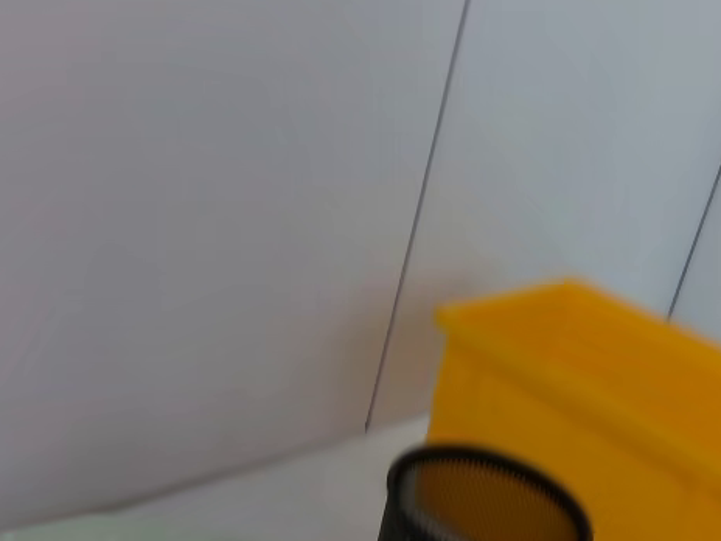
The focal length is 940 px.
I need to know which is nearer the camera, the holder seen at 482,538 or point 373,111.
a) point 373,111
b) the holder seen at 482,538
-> b) the holder seen at 482,538
